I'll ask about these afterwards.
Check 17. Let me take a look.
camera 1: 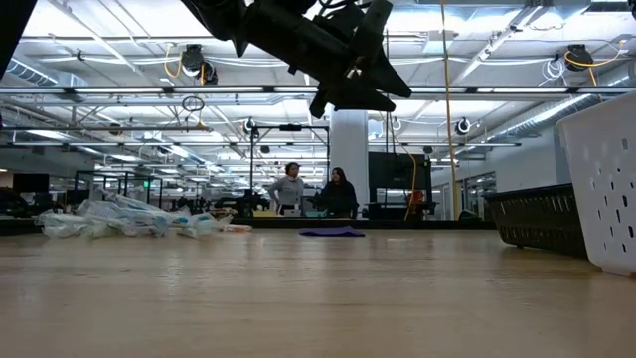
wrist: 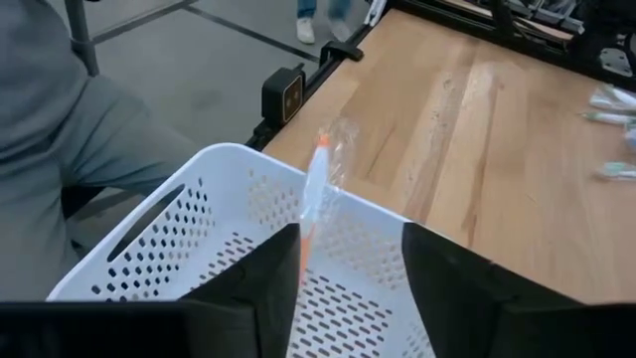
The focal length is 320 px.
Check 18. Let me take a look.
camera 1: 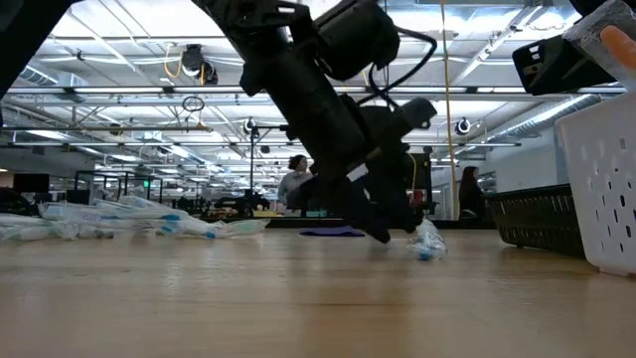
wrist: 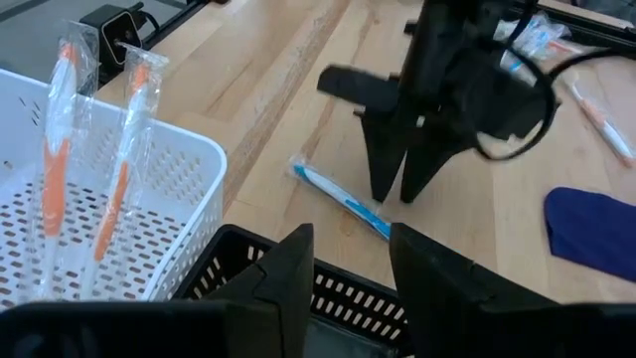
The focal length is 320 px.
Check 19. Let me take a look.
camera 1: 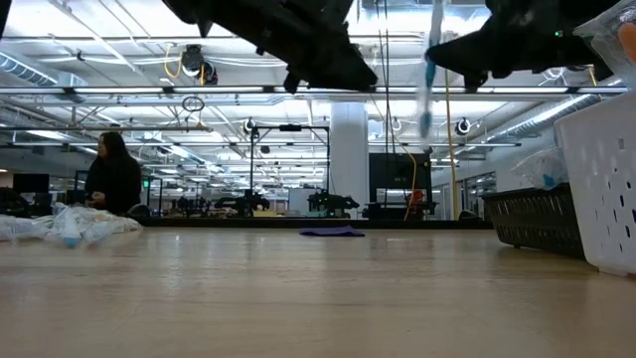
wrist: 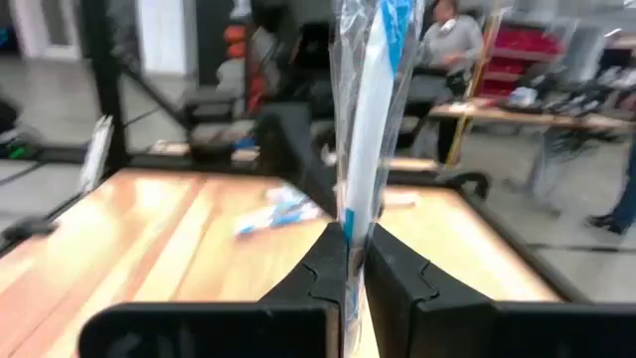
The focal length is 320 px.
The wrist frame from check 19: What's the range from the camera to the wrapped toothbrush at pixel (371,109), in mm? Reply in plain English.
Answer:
Somewhere near 89 mm.
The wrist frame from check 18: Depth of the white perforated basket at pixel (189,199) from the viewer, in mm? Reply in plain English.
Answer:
Looks like 247 mm.
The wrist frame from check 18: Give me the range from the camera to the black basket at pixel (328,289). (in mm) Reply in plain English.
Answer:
Its depth is about 209 mm.
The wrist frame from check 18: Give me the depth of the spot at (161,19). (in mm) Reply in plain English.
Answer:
Somewhere near 420 mm.
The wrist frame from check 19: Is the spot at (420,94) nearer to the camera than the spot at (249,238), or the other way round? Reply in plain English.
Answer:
The spot at (420,94), I think.
